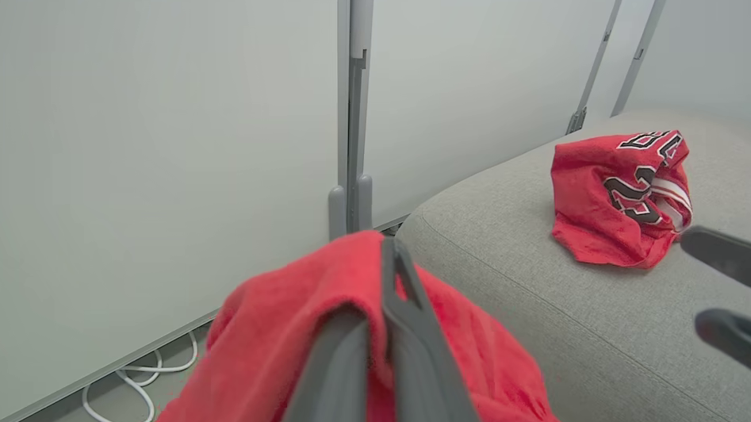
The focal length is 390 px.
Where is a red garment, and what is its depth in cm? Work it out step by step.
Position in the image: (622, 203)
Opposite edges: (616, 136), (624, 265)
Size in the image = sqrt((624 - 616)^2 + (265 - 136)^2) = 129 px
Physical size ≈ 15.1 cm
Distance = focal length * physical size / size in the image = 390 * 15.1 / 129 = 45.7 cm
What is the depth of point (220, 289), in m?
0.710
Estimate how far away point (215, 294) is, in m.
0.704
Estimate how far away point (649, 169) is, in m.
0.419
